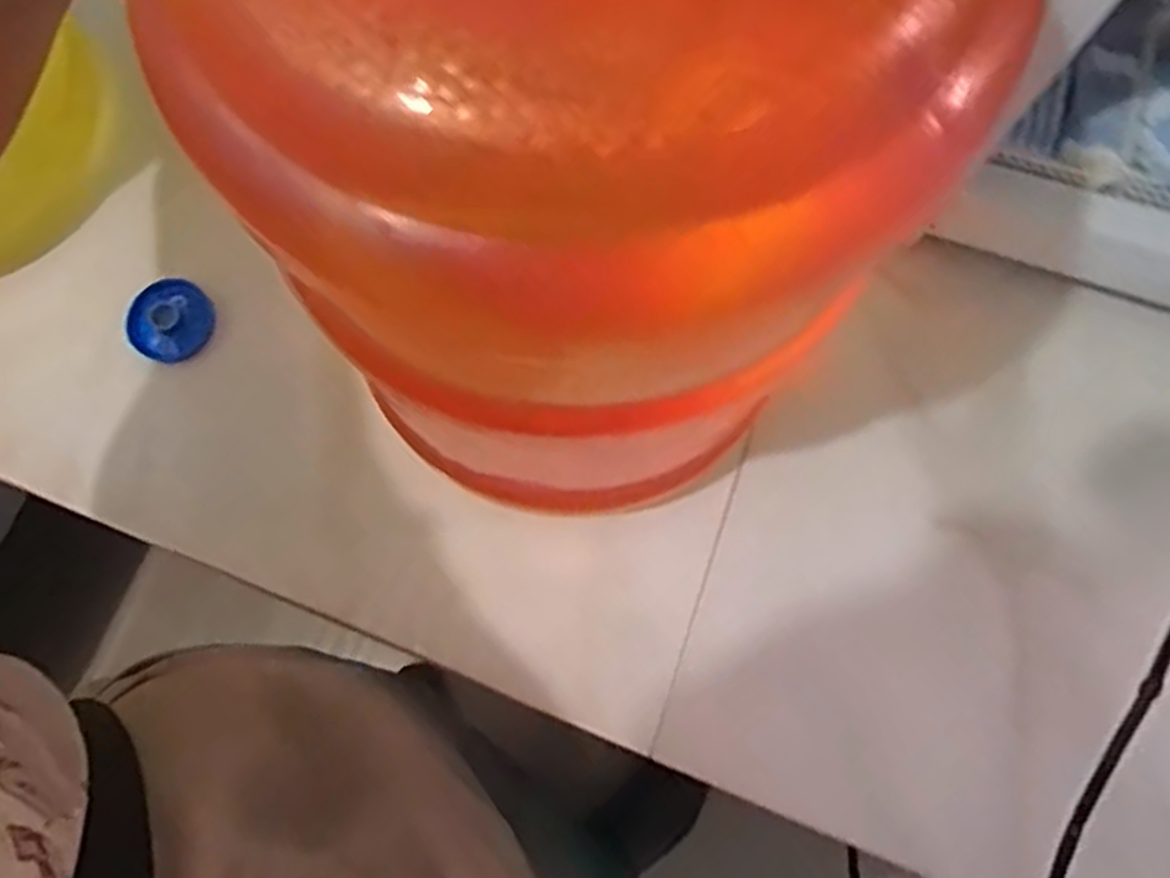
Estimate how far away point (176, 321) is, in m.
0.577
